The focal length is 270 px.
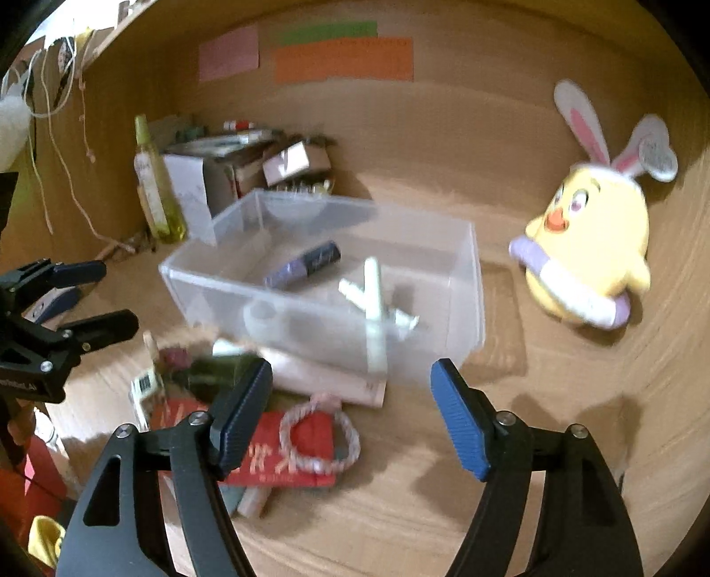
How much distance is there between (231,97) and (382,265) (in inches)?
15.33

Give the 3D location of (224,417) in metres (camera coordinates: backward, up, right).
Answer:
(-0.070, -0.037, -0.038)

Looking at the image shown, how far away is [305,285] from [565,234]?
0.28 meters

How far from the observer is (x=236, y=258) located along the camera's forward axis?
29.2 centimetres

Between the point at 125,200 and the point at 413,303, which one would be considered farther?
the point at 125,200

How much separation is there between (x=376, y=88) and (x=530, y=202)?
0.837ft

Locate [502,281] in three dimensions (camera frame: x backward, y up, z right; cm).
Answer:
(-29.8, 1.6, 18.5)

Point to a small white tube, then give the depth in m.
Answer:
(377, 304), 0.233 m

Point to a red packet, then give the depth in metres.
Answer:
(262, 441), 0.151 metres

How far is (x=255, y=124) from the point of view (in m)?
0.37

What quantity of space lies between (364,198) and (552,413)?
37.0 cm

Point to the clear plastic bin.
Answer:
[462, 284]

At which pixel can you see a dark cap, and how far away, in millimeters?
[306,266], 280 millimeters

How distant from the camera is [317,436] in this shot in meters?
0.16

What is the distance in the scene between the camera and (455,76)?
0.23m

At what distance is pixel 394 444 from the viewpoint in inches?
6.72

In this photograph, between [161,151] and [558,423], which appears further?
[161,151]

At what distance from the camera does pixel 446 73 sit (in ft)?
0.78

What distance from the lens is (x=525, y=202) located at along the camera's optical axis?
0.989 ft

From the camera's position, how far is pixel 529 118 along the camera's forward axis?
228mm

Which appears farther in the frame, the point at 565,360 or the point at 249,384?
the point at 565,360
